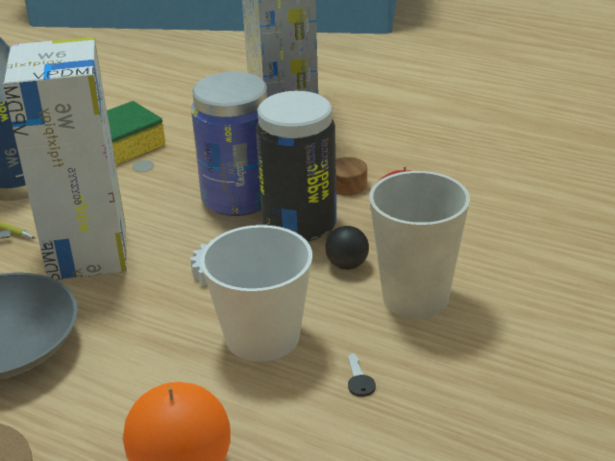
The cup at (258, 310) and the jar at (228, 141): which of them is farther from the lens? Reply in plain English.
The jar is more distant.
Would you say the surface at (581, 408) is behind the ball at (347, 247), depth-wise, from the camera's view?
no
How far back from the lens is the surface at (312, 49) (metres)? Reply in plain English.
0.978 m, roughly.
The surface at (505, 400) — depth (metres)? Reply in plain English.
Close to 0.753 m.
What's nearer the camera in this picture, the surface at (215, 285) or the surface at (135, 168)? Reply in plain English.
Should be the surface at (215, 285).
